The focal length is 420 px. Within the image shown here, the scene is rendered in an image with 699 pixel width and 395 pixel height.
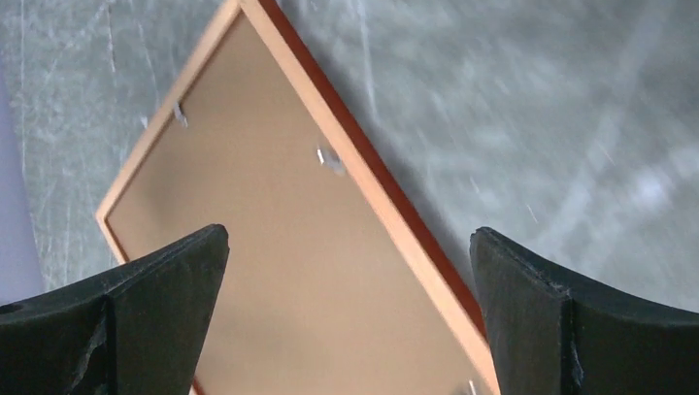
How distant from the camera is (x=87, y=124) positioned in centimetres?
47.9

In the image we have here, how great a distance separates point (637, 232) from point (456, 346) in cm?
12.8

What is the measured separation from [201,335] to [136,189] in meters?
0.357

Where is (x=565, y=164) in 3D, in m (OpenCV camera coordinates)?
(0.111, -0.017, 0.211)

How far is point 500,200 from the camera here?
0.769ft

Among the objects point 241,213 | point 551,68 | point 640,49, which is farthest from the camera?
point 241,213

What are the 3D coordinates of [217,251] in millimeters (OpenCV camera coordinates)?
(-43, 18, 142)

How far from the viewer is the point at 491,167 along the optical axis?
0.233 meters

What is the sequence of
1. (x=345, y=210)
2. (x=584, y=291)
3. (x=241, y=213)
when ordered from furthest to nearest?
(x=241, y=213)
(x=345, y=210)
(x=584, y=291)

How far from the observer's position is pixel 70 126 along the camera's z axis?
19.76 inches

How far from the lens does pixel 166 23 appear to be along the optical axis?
36.3 cm

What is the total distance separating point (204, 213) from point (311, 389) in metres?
0.174

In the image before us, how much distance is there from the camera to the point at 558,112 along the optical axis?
0.207 m

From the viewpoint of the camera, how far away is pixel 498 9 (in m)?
0.211

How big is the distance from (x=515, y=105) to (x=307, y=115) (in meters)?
0.137

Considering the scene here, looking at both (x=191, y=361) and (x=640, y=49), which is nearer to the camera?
(x=191, y=361)

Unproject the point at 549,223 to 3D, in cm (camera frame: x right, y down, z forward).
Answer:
(10.8, 1.4, 22.2)

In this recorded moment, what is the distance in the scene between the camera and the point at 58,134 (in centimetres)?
52.3

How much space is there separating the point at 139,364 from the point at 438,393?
9.49 inches

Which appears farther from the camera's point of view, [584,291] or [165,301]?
[165,301]

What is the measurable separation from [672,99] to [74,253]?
657mm

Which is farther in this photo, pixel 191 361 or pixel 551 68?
pixel 551 68

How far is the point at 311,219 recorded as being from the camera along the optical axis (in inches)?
12.22
